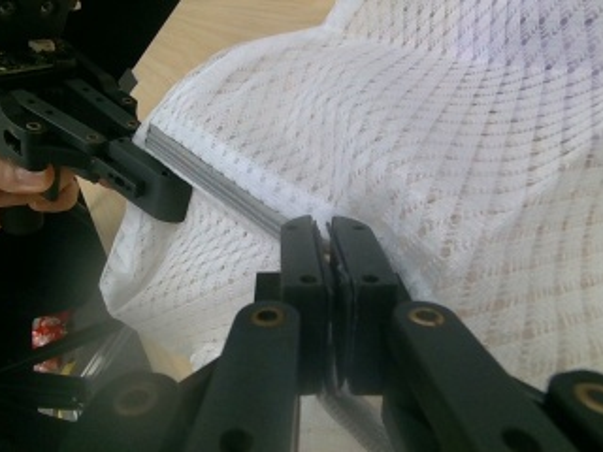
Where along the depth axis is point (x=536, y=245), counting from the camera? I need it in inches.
4.9 in
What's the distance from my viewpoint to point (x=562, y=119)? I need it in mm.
134 mm
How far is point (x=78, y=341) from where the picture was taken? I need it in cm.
134.7 cm
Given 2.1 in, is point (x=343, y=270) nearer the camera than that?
no
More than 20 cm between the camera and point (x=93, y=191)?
yes
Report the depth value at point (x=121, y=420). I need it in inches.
1.9 in
